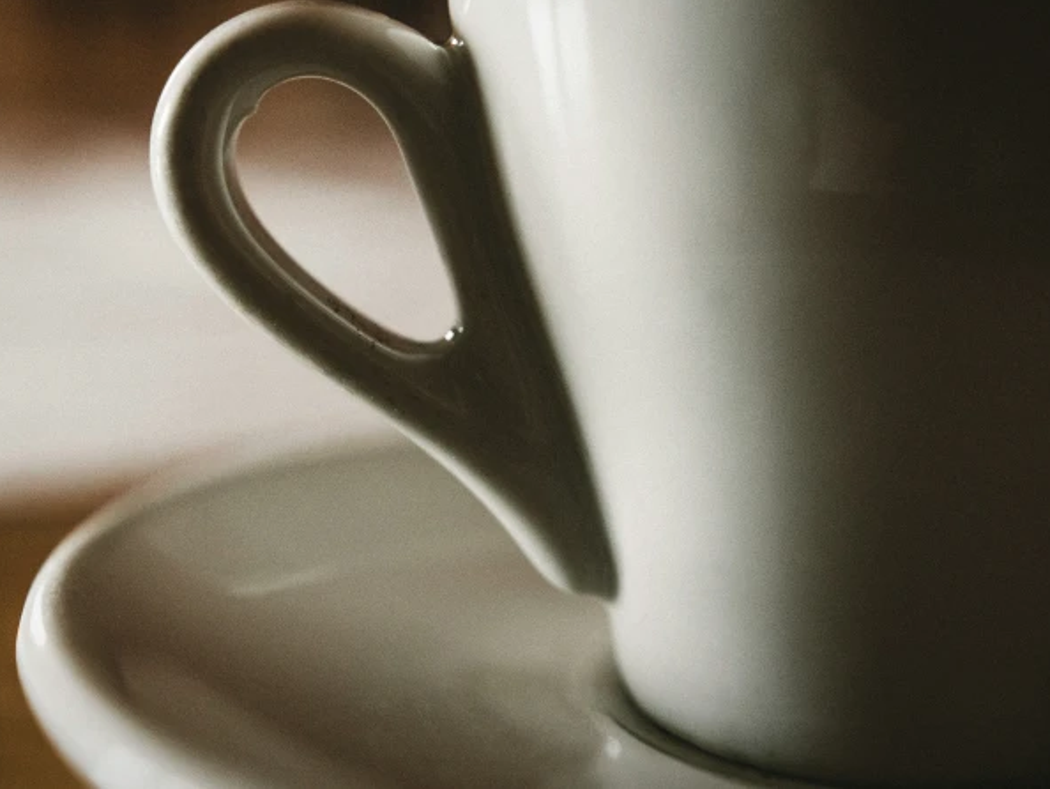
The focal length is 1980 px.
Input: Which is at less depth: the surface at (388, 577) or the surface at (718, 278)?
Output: the surface at (718, 278)
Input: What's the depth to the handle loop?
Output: 14.3 centimetres
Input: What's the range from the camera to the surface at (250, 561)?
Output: 16.4 centimetres
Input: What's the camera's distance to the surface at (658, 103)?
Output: 12.4 centimetres
